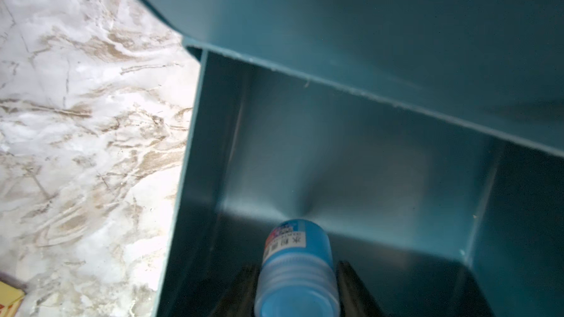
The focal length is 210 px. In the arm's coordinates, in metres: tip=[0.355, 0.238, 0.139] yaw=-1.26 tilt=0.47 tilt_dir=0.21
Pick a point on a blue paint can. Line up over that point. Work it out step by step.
Blue paint can: at (297, 304)
Going straight down, the gripper lands at: (299, 272)
Error right in the picture ≈ -0.002 m
Error up in the picture ≈ 0.001 m
Picture right, in the arm's axes = (cos(yaw), sin(yaw)) = (cos(-1.26), sin(-1.26)) = (0.306, -0.952)
Picture up, in the arm's axes = (-sin(yaw), cos(yaw)) = (0.952, 0.306)
Move = error right × picture right + error up × picture up = -0.002 × (0.306, -0.952) + 0.001 × (0.952, 0.306) = (0.000, 0.002) m
Target = tip + move = (0.355, 0.238) + (0.000, 0.002) = (0.355, 0.240) m
Length of the move = √(0.000² + 0.002²) = 0.002 m
Lined up before the move (within 0.02 m)? 0.002 < 0.02, so yes
